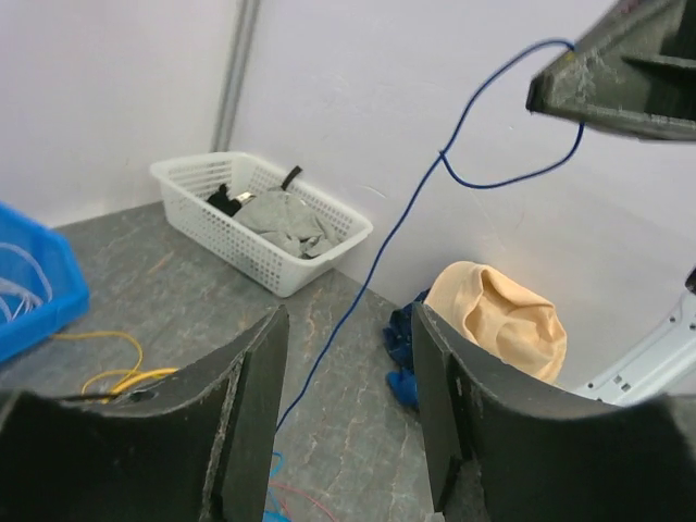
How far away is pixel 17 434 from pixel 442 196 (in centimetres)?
76.2

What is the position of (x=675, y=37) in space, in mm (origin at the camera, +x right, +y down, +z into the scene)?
(125, -87, 164)

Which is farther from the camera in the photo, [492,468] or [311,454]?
[311,454]

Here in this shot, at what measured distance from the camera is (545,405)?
0.06 meters

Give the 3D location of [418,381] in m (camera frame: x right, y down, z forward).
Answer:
(0.019, 0.036, 0.128)

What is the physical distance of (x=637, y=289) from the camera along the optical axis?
67.0 cm

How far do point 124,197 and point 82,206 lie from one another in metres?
0.08

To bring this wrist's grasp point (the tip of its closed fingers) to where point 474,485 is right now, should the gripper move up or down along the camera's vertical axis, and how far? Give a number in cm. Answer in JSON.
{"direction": "down", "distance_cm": 1.8}

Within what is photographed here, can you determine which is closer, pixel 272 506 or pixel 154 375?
pixel 272 506

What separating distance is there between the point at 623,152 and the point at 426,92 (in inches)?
12.41

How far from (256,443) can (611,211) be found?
2.313 ft

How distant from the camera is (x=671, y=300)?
2.150 feet

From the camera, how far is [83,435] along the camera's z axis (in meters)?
0.04

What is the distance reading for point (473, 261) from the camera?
774 millimetres

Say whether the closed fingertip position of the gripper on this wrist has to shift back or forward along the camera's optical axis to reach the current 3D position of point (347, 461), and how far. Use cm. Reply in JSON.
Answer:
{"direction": "forward", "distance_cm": 34.8}

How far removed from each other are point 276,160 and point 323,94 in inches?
6.81

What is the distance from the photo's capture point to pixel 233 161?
88.2 centimetres

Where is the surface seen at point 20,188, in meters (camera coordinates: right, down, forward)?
(-0.482, -0.106, 0.607)

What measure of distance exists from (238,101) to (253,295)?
43.6 cm

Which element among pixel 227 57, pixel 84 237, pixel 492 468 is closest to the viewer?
pixel 492 468

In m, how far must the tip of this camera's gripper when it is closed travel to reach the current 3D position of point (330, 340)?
0.53

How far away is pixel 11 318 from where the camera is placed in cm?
47.9

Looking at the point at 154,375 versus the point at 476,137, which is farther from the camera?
the point at 476,137

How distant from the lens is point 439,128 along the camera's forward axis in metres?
0.72

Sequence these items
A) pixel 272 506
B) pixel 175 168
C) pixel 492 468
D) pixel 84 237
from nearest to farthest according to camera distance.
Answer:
pixel 492 468
pixel 272 506
pixel 84 237
pixel 175 168

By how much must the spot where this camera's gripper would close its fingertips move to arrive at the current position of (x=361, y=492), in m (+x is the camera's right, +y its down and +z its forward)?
(0.010, 0.237, 0.321)

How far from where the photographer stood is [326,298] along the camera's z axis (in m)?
0.75
